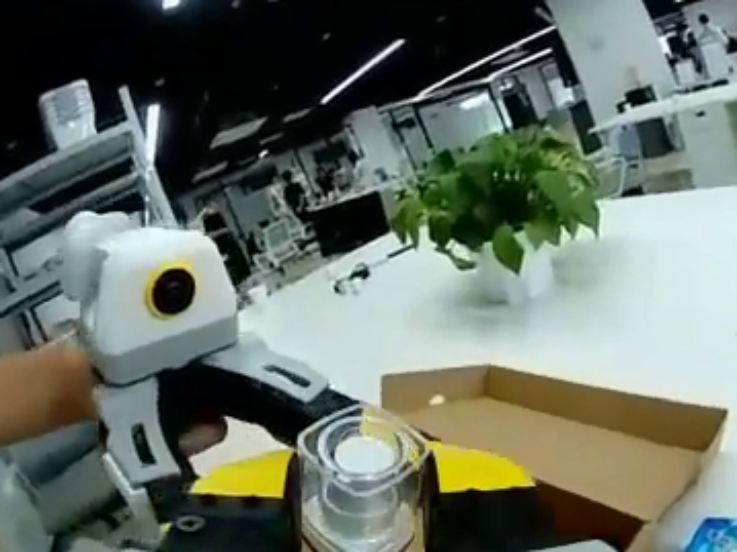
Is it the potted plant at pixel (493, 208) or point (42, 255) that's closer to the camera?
Looks like the potted plant at pixel (493, 208).
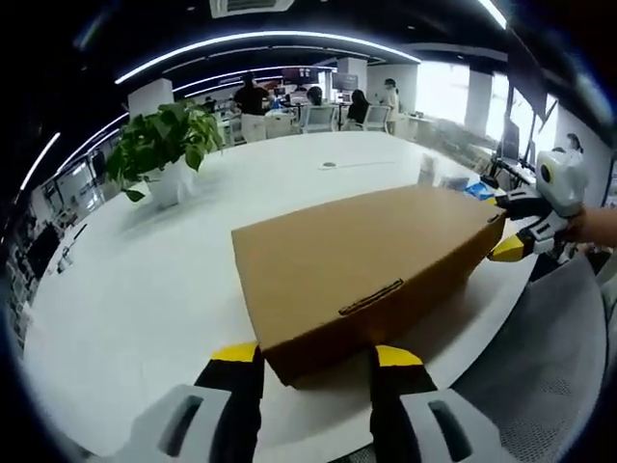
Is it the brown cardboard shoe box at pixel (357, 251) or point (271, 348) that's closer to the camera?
Looks like point (271, 348).
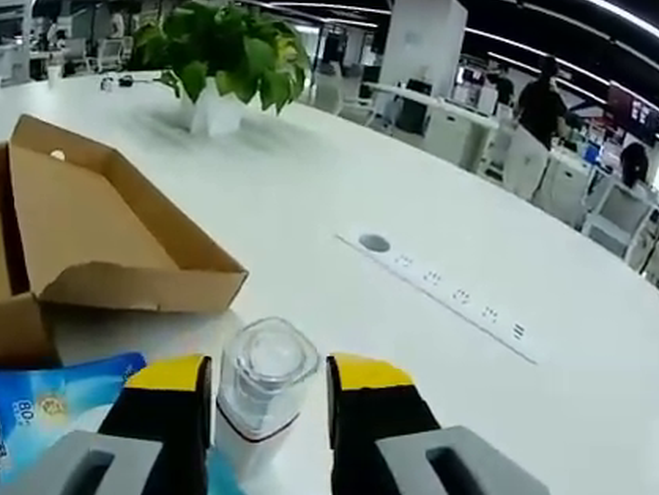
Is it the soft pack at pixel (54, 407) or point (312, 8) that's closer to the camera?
Looks like the soft pack at pixel (54, 407).
